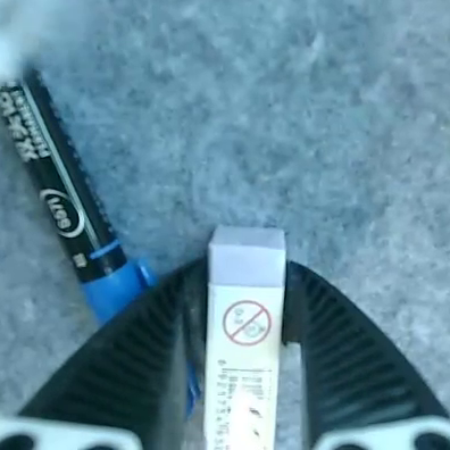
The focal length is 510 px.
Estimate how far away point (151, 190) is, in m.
0.11
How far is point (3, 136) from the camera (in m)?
0.11
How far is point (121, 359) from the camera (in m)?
0.09
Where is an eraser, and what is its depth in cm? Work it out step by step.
Position in the image: (248, 257)
Opposite edges: (207, 337), (280, 339)
Size in the image = sqrt((280 - 207)^2 + (339 - 337)^2) = 73 px
Physical size: about 1.5 cm
Depth = focal length * physical size / size in the image = 510 * 1.5 / 73 = 10.5 cm
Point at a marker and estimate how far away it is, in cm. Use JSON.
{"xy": [111, 278], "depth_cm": 11.0}
